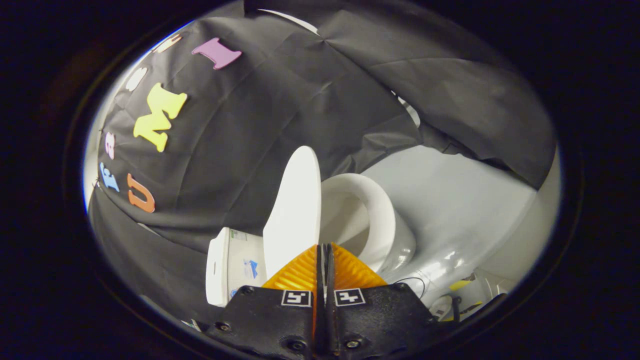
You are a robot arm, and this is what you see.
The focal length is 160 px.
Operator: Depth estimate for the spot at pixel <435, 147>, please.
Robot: around 0.731 m
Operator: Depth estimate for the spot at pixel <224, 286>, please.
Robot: around 0.300 m
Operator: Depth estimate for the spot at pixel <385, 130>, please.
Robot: around 0.905 m
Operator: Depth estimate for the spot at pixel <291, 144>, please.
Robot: around 0.970 m
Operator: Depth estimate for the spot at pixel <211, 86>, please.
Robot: around 0.519 m
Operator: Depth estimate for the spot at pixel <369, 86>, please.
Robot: around 0.672 m
